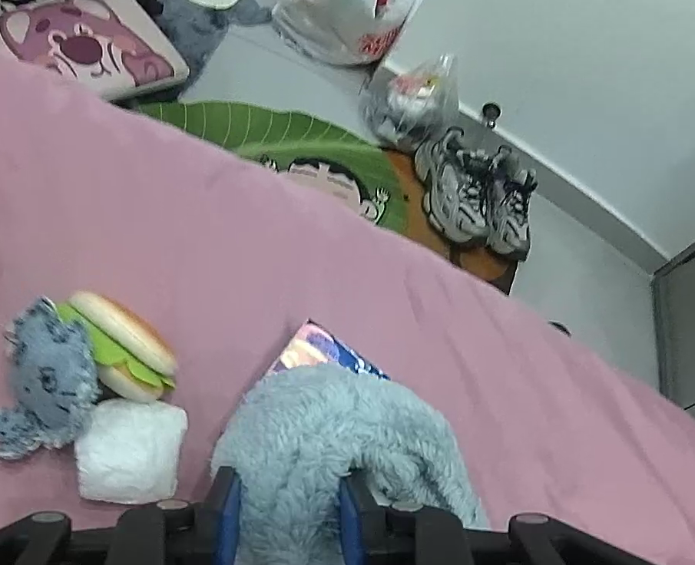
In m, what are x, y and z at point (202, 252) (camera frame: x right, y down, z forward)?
(-0.073, -0.016, 0.284)

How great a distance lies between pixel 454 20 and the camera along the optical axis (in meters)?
1.097

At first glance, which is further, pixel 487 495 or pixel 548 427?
pixel 548 427

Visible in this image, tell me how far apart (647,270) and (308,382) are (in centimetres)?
147.7

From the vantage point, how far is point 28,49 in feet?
2.458

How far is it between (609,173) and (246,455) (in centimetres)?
132.8

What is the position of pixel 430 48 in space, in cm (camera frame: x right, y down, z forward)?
(18.5, -50.6, 115.4)

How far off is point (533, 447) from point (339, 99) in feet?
3.252

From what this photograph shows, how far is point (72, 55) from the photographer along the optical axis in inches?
31.22

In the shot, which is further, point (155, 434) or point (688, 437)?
point (688, 437)

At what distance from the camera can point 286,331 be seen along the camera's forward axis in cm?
28.1

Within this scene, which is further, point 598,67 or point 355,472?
point 598,67

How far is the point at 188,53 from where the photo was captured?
1.038 metres

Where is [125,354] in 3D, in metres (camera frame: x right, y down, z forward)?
(-0.084, 0.026, 0.204)

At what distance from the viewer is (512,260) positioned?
3.641ft

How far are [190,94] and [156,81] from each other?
0.360 feet

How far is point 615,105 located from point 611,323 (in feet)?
1.592

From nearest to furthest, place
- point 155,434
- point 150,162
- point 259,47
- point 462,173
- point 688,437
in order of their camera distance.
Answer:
1. point 155,434
2. point 150,162
3. point 688,437
4. point 462,173
5. point 259,47

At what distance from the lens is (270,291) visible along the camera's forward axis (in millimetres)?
290

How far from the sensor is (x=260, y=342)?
10.72 inches

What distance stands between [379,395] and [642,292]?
1.401 meters

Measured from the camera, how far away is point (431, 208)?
3.469ft

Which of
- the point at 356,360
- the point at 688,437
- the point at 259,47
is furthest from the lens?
the point at 259,47
